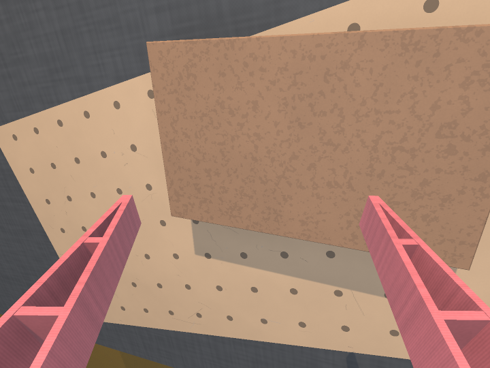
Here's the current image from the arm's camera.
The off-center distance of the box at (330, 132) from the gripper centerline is 4 centimeters to the right.
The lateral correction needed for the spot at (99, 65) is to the left.
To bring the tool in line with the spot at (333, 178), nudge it right.
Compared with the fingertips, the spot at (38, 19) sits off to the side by 17 centimeters to the left.
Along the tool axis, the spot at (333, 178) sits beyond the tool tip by 6 centimeters.
